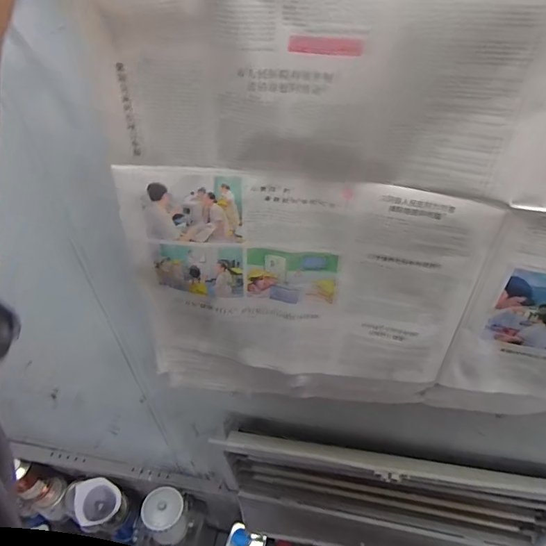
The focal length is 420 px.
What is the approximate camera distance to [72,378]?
95.9 cm

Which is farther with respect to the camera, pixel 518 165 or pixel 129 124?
pixel 129 124

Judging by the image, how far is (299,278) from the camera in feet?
1.62

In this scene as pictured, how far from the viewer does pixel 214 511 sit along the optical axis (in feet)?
4.81

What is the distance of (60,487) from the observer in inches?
53.89

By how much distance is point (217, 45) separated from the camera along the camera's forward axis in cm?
36.3

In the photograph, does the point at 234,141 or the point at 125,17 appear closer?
the point at 125,17

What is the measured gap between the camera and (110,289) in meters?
0.67

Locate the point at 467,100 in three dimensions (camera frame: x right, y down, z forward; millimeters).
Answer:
(157, -139, 342)

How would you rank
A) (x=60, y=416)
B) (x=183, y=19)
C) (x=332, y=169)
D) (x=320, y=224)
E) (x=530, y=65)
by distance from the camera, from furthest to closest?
(x=60, y=416), (x=320, y=224), (x=332, y=169), (x=183, y=19), (x=530, y=65)

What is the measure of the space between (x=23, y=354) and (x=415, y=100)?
0.87 m

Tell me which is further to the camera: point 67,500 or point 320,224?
point 67,500

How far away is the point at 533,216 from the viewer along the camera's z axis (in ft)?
1.26

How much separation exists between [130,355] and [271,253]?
43.8 centimetres

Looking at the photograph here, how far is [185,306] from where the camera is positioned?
553mm

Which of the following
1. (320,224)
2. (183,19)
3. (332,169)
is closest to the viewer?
(183,19)

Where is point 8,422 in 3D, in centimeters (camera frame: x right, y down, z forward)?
(-72.3, 40.9, 116.1)

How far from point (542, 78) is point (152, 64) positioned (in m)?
0.32

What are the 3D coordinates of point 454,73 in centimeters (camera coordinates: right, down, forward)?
(14.2, -15.6, 33.2)

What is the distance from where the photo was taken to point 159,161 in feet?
1.42

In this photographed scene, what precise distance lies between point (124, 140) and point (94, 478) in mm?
1157

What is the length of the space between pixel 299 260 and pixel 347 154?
0.446 feet

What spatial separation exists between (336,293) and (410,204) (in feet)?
0.46
